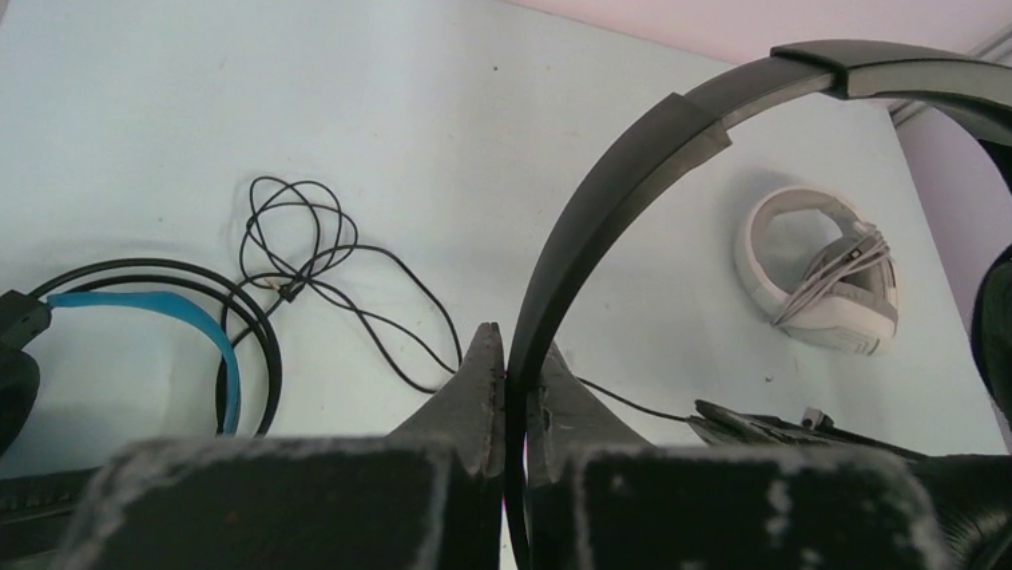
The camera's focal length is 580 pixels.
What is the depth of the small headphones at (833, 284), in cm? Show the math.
Actual size ≈ 19.6 cm
Endpoints: (752, 208), (890, 338)
Apparent size = √((890 - 752)² + (338 - 208)²) = 190 px
Distance from the camera = focal length × actual size / apparent size = 580 × 19.6 / 190 = 59.8 cm
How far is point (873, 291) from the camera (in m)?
0.620
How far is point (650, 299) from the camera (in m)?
0.606
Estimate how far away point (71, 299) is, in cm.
38.2
